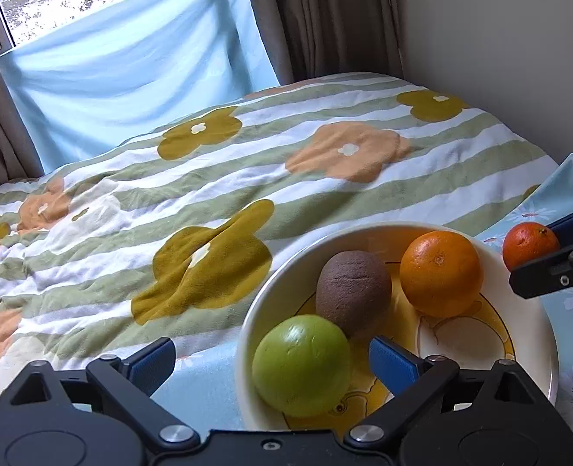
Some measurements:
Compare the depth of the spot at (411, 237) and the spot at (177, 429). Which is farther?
spot at (411, 237)
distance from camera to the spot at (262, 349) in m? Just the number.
0.159
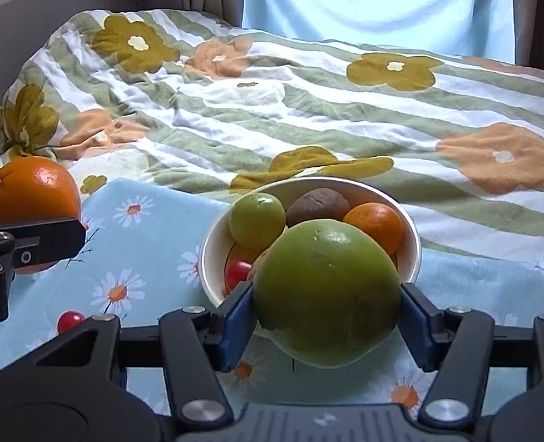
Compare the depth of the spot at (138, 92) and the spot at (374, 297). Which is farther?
spot at (138, 92)
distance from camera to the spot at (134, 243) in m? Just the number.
0.445
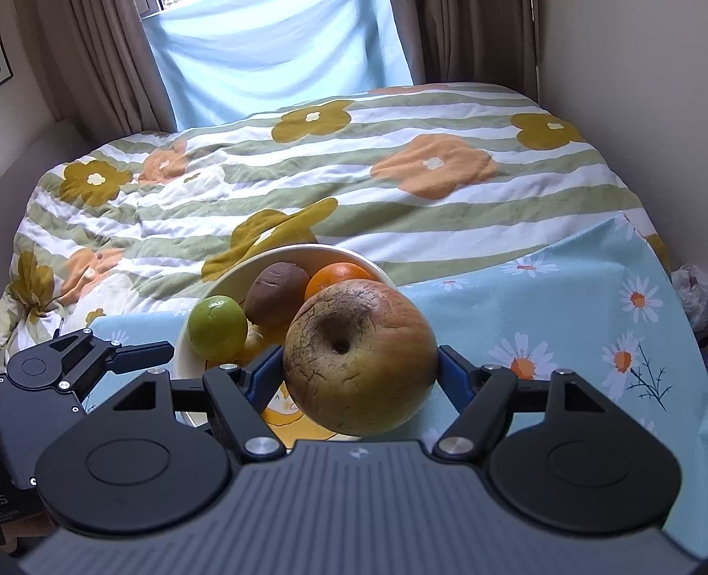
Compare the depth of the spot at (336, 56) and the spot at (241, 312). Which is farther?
spot at (336, 56)
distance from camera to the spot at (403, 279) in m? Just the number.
0.524
